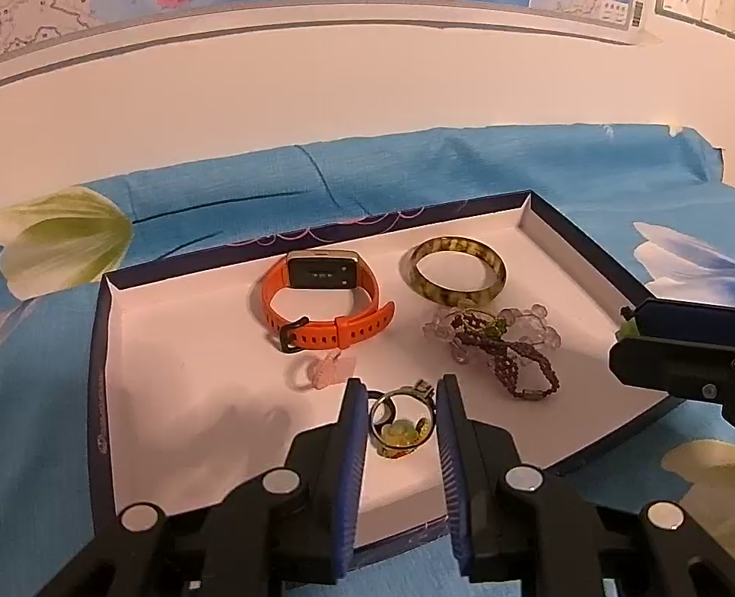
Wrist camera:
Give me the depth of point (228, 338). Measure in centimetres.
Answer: About 24.9 cm
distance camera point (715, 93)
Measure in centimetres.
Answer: About 46.1 cm
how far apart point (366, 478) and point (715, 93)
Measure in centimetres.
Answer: About 64.8 cm
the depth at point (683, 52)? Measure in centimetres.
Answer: About 40.2 cm
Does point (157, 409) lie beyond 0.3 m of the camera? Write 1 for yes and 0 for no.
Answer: 0
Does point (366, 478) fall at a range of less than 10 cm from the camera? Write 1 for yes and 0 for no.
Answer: 0
